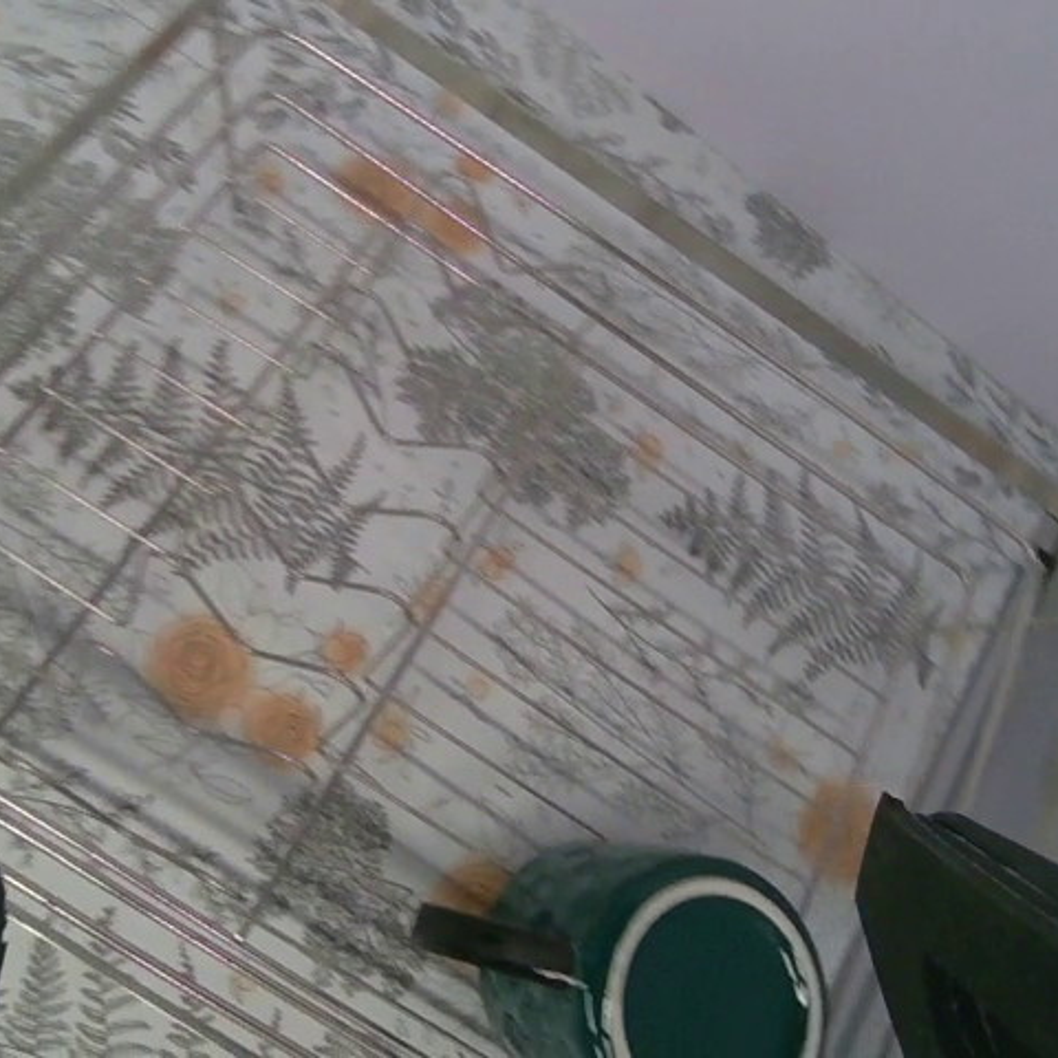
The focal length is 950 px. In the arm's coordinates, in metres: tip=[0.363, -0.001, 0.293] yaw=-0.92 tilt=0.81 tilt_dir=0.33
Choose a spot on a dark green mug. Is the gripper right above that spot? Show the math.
Dark green mug: pixel (644, 957)
Going straight down, the gripper lands at: (224, 855)
Gap right in the image ~ 0.110 m
Gap up in the image ~ -0.027 m
Image right, in the arm's axes = (cos(yaw), sin(yaw)) = (cos(-0.92), sin(-0.92)) = (0.606, -0.796)
Image up, in the arm's axes = (-sin(yaw), cos(yaw)) = (0.796, 0.606)
Move = gap right * image right + gap up * image up = 0.110 * (0.606, -0.796) + (-0.027) * (0.796, 0.606) = (0.045, -0.104) m
New position = tip + move = (0.363, -0.001) + (0.045, -0.104) = (0.408, -0.105) m
Distance to move = sqrt(0.045**2 + (-0.104)**2) = 0.113 m
Lined up (within 0.02 m)? 0.113 >= 0.02, so no
